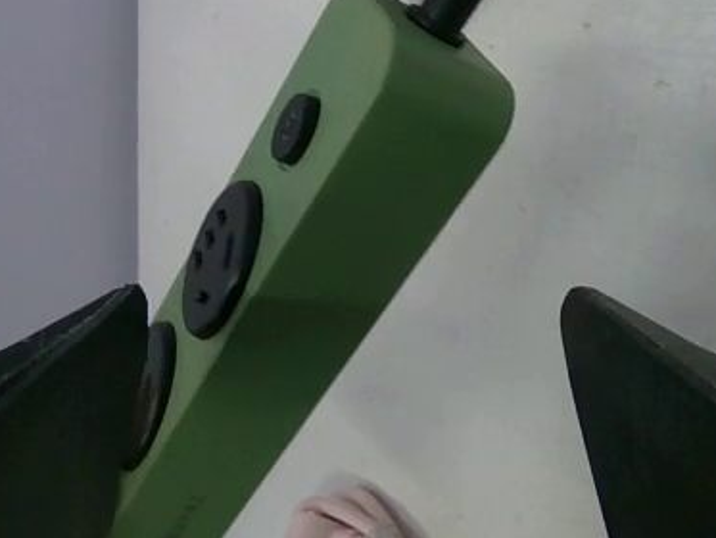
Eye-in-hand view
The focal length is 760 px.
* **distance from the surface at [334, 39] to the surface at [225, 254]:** 4.8 centimetres
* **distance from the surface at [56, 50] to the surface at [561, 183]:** 52.8 centimetres
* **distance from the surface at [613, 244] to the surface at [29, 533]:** 17.5 centimetres
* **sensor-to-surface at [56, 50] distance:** 62.7 centimetres
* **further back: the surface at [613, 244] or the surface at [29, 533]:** the surface at [613, 244]
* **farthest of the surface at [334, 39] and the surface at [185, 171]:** the surface at [185, 171]
